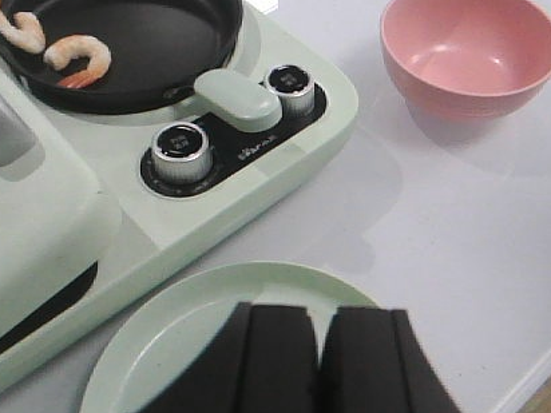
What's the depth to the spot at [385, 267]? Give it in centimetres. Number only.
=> 42.8
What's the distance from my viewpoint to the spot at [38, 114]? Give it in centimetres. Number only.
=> 33.6
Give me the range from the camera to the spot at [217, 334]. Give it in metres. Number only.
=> 0.103
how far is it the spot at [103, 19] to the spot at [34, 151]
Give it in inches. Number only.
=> 8.2
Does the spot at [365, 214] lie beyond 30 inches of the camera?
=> No.
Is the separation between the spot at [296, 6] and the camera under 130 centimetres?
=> Yes.
